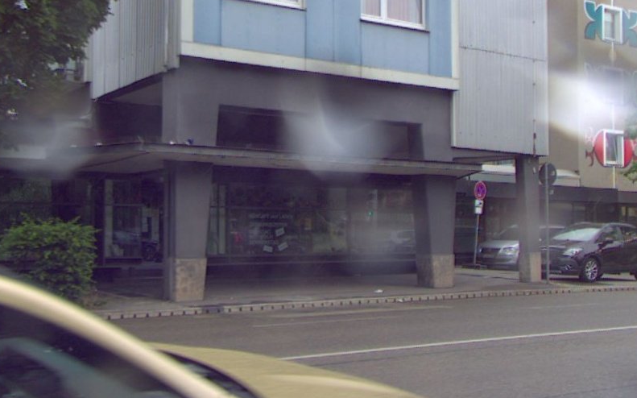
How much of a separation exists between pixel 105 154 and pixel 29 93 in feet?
9.95

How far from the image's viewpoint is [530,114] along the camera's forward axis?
869 inches

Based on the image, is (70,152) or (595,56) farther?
(595,56)

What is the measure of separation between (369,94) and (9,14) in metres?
8.91

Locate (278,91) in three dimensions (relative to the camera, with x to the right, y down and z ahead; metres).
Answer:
(-0.92, -2.21, 17.04)

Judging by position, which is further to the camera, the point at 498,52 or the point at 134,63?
the point at 498,52

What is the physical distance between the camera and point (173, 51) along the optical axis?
50.6 ft

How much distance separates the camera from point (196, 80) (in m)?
15.8

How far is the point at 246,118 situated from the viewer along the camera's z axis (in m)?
21.6

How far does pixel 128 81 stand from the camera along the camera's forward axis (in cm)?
1732

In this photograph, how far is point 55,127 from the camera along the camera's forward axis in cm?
1824

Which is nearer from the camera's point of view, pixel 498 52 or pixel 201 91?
pixel 201 91

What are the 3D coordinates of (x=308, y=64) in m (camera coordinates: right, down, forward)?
(-0.28, -2.80, 17.31)

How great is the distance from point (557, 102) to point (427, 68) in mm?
20411

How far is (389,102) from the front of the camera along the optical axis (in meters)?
19.0

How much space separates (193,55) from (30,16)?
3.94 m

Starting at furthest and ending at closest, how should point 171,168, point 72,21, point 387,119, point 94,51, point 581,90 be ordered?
point 581,90
point 387,119
point 94,51
point 171,168
point 72,21

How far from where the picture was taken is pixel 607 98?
39128 millimetres

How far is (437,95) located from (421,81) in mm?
657

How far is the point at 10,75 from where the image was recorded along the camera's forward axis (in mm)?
14283

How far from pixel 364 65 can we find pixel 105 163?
6.29 metres

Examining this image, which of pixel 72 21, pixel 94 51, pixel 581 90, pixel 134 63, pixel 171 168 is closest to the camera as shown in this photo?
pixel 72 21

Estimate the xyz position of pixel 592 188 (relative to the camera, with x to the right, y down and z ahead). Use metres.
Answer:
(11.32, -0.41, 35.48)
